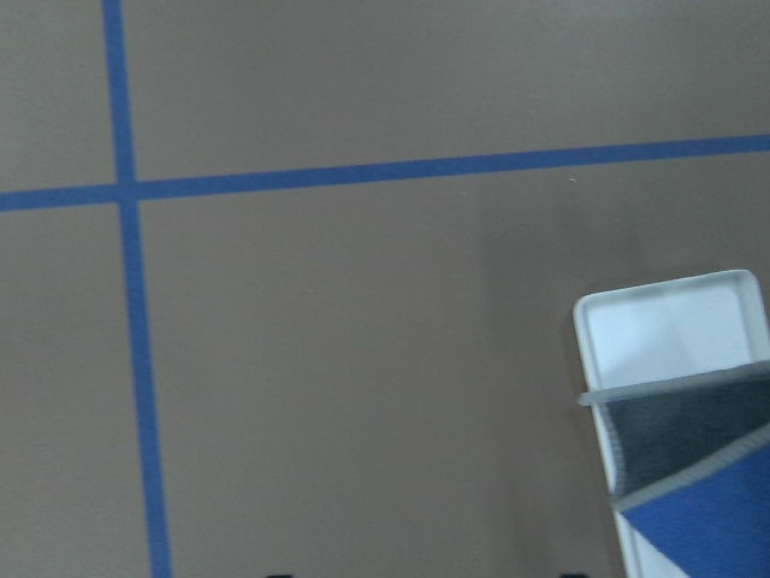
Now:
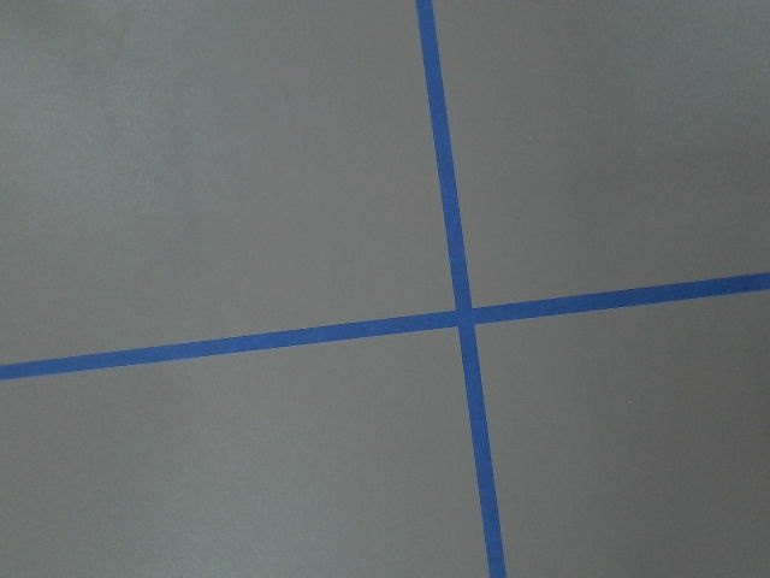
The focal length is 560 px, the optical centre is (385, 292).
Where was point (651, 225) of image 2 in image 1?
[340, 106]
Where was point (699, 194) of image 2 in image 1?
[389, 78]
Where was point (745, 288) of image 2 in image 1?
[433, 175]
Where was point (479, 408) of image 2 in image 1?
[143, 300]
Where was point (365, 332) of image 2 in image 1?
[8, 209]
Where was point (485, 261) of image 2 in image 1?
[159, 134]
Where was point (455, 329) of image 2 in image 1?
[117, 204]
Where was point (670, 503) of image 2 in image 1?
[354, 405]
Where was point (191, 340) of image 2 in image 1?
out of view
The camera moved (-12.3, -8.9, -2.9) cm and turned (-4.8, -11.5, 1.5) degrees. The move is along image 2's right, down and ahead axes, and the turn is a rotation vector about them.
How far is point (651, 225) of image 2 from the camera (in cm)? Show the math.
In image 1: (340, 106)
Lens distortion: small
With the camera's turn undone = (340, 106) rotated by (4.8, 11.5, -1.5) degrees = (448, 51)
Disparity in x = 448 - 651 = -203 px
Pixels from centre = 448 - 385 = 63 px
Depth = (focal length * move right - pixels from centre * move ahead) / disparity = (560 * (-12.3) - 63 * (-2.9)) / (-203) = (-6888 - (-182.7)) / (-203) = -6705.3 / (-203) = 33.0 cm
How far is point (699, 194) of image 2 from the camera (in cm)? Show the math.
In image 1: (389, 78)
Lens distortion: small
With the camera's turn undone = (389, 78) rotated by (4.8, 11.5, -1.5) degrees = (499, 15)
Disparity in x = 499 - 699 = -200 px
Pixels from centre = 499 - 385 = 114 px
Depth = (focal length * move right - pixels from centre * move ahead) / disparity = (560 * (-12.3) - 114 * (-2.9)) / (-200) = (-6888 - (-330.6)) / (-200) = -6557.4 / (-200) = 32.8 cm
